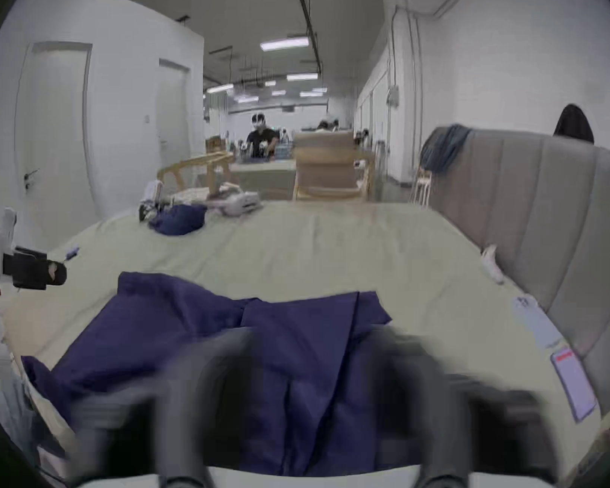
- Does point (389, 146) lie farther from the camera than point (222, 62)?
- No.
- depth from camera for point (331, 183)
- 1.36 meters.
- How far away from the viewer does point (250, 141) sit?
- 3.16 meters.
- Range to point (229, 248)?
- 0.59 meters.
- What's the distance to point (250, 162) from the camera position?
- 2.85 meters.
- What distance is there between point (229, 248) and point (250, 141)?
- 3.15 meters.
